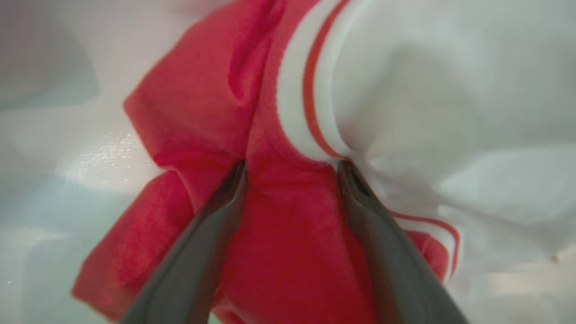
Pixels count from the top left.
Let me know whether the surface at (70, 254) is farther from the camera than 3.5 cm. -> yes
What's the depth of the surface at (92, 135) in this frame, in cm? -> 8.0 cm
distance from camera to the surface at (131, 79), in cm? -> 8.0 cm
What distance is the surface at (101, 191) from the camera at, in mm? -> 88 mm
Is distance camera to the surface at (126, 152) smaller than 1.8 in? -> no
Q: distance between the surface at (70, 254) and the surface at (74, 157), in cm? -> 4.2 cm
